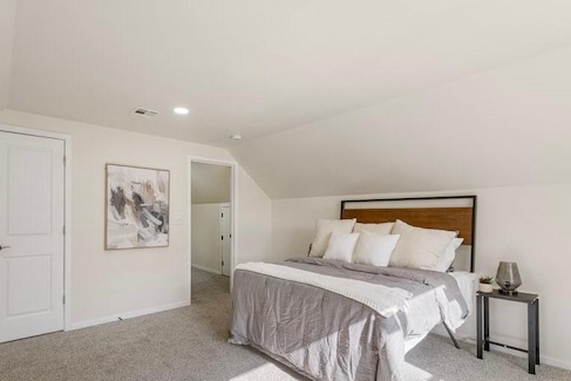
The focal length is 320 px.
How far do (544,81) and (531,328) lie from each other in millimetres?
1868

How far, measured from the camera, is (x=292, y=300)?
8.24 ft

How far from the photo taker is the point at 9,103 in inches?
108

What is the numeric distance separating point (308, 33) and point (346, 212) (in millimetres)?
2872

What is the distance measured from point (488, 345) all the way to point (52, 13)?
4109mm

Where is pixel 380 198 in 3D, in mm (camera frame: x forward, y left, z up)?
(4165, -1181, -119)

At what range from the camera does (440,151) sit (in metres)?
3.23

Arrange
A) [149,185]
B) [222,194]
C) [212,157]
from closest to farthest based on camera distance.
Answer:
[149,185], [212,157], [222,194]

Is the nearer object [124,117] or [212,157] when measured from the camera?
[124,117]

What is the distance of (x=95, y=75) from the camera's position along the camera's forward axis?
2.29 m

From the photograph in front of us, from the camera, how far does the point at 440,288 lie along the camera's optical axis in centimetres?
265

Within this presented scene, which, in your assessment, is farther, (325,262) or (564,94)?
(325,262)

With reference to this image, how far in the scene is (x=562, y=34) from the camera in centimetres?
200

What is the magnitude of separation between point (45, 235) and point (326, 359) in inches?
119

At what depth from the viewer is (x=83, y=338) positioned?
9.57 ft

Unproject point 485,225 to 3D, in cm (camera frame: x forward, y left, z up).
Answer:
(332, -196, -36)

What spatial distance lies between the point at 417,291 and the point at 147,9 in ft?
8.34

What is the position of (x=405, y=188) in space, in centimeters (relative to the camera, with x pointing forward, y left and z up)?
(387, -137, 1)

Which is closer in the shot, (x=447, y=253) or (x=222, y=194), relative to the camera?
(x=447, y=253)

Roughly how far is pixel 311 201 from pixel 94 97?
318 centimetres

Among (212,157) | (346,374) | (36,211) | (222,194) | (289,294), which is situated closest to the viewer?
(346,374)

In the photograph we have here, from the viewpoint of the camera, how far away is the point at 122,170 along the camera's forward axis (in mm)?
3616

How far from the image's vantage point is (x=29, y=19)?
1.61m
